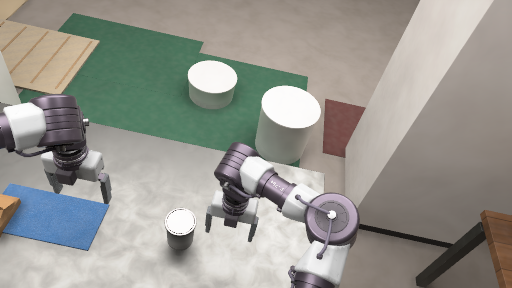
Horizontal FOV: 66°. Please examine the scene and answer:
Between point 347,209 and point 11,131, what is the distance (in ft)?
1.841

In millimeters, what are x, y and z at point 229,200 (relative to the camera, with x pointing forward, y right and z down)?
(918, -61, 131)

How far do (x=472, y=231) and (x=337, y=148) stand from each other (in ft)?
3.629

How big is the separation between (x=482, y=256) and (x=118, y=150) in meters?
2.169

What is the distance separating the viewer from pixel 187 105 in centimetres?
278.2

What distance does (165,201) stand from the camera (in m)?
1.298

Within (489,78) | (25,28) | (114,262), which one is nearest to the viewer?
(114,262)

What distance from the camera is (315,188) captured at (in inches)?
56.21

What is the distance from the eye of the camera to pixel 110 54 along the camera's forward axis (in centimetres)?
300.4

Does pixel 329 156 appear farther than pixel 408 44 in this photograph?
Yes

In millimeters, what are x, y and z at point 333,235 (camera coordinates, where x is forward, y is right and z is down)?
(682, 133, 157)

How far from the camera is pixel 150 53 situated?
10.120 ft

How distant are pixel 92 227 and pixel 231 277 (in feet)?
1.456

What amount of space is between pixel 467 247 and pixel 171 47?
2.472 m

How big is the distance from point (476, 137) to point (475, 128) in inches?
2.23

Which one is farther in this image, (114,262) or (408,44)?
(408,44)

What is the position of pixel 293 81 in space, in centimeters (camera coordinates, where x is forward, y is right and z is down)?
(313.7, 29.7, -49.5)

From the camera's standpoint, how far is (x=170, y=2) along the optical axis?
11.871 feet

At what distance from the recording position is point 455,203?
2038 mm

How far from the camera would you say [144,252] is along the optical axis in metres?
1.175

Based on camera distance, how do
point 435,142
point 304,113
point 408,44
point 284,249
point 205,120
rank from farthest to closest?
1. point 205,120
2. point 304,113
3. point 408,44
4. point 435,142
5. point 284,249

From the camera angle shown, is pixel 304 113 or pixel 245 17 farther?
pixel 245 17

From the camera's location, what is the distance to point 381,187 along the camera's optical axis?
203.2 centimetres
